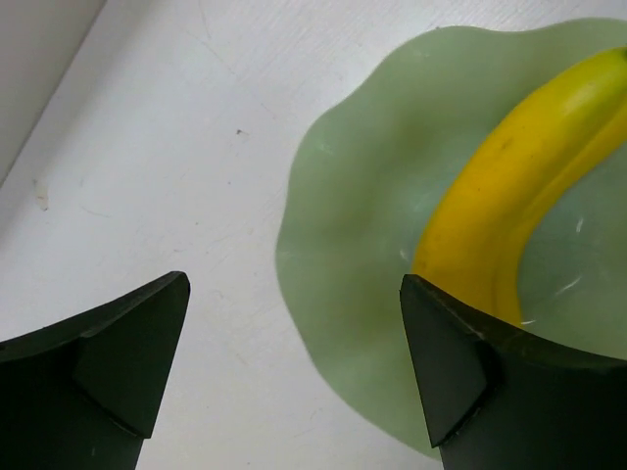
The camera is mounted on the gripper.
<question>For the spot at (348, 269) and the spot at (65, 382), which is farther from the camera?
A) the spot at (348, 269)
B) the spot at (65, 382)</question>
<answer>A</answer>
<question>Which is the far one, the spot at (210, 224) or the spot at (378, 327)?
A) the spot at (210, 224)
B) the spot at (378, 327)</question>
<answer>A</answer>
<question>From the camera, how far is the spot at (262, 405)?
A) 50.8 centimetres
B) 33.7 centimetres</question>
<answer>B</answer>
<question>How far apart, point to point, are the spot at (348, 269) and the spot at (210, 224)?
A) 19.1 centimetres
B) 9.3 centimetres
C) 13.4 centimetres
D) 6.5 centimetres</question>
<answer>C</answer>
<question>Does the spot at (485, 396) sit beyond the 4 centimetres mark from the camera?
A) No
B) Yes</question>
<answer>B</answer>
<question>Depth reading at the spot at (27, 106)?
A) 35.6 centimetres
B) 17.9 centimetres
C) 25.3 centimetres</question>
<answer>A</answer>
